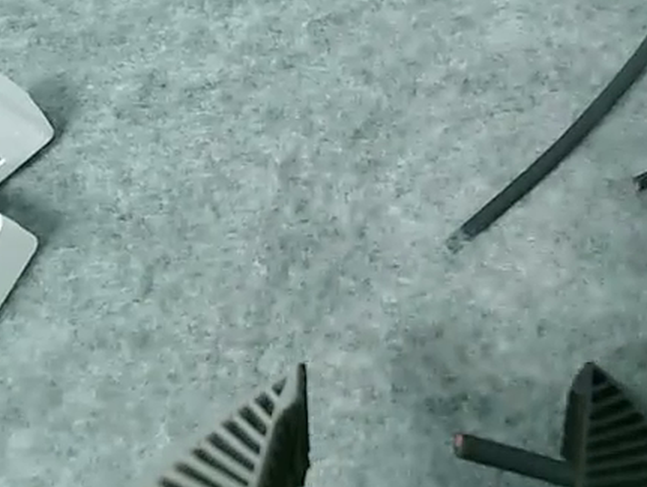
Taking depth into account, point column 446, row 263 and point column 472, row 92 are 0.043 m apart.
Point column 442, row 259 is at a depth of 0.159 m.
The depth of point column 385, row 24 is 0.170 m.
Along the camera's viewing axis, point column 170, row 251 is 0.164 m out.
